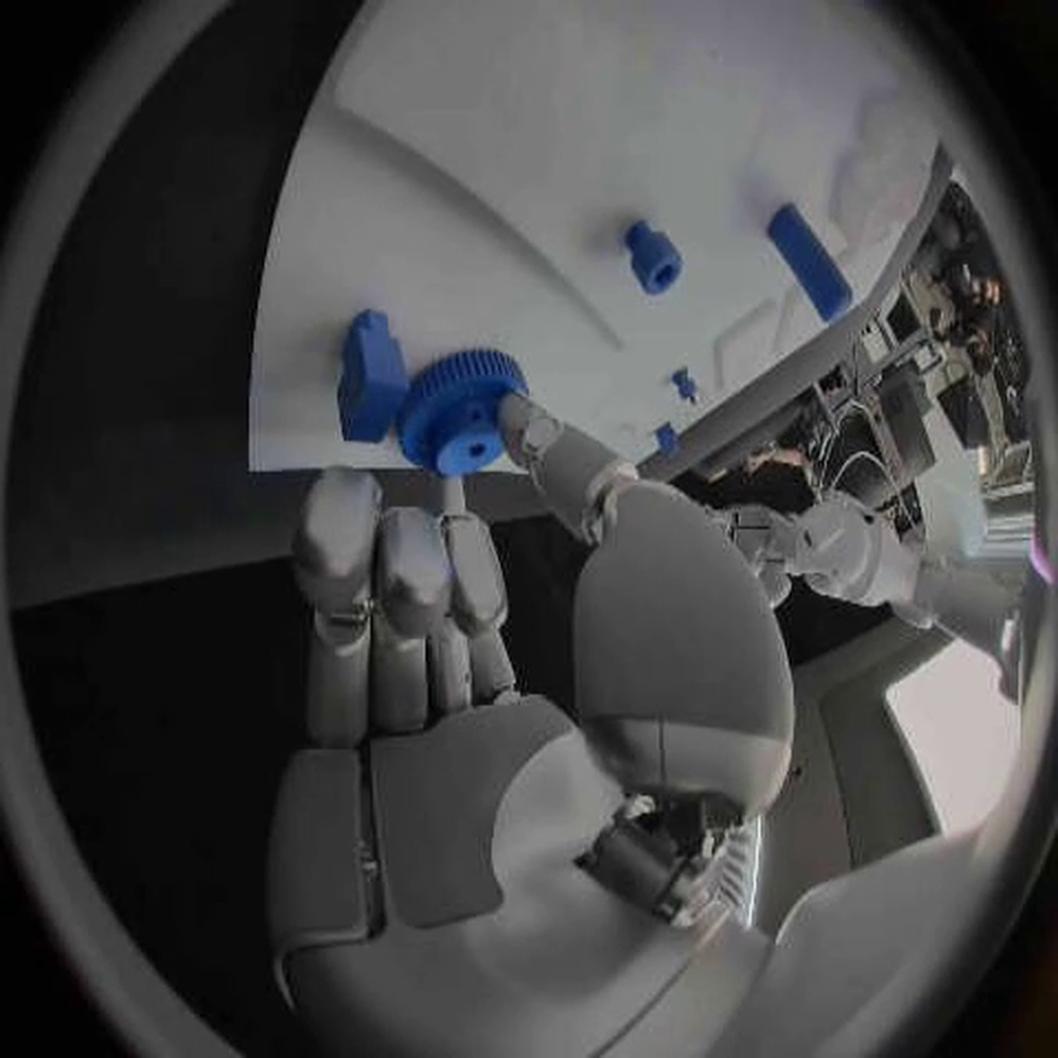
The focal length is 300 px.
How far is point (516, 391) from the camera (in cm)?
11.5
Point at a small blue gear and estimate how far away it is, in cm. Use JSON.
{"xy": [450, 417], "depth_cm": 11.0}
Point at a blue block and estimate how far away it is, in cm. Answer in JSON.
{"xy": [373, 386], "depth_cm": 6.3}
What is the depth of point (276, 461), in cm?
9.8
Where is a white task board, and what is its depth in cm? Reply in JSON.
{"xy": [472, 210], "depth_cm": 5.8}
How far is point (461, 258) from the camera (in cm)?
7.0
